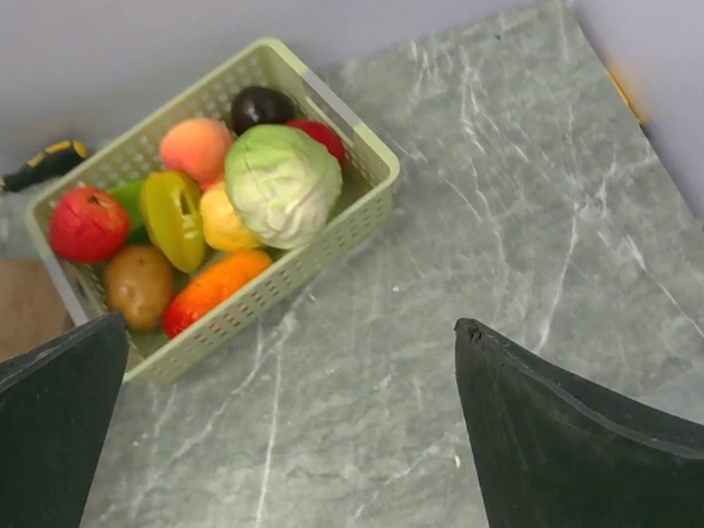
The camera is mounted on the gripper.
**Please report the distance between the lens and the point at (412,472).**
454 mm

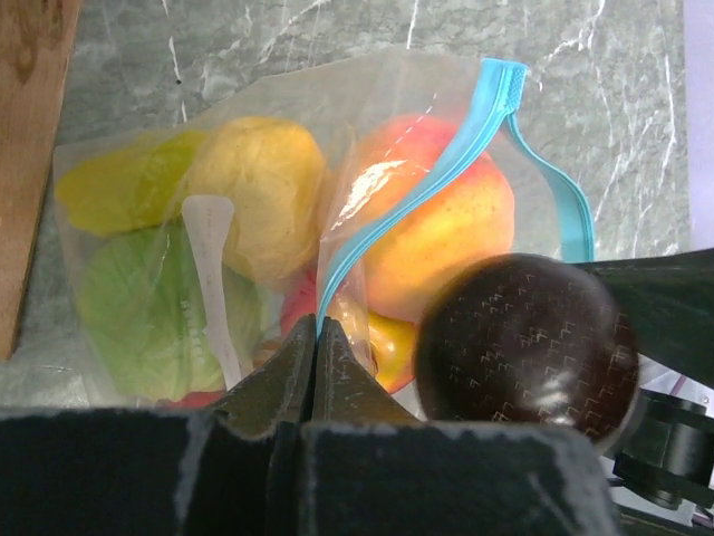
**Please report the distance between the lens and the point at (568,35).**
481 mm

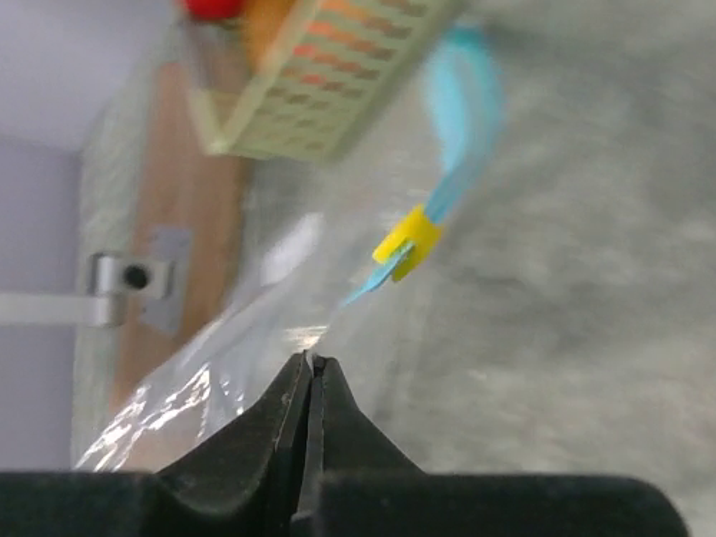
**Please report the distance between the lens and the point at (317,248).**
427 mm

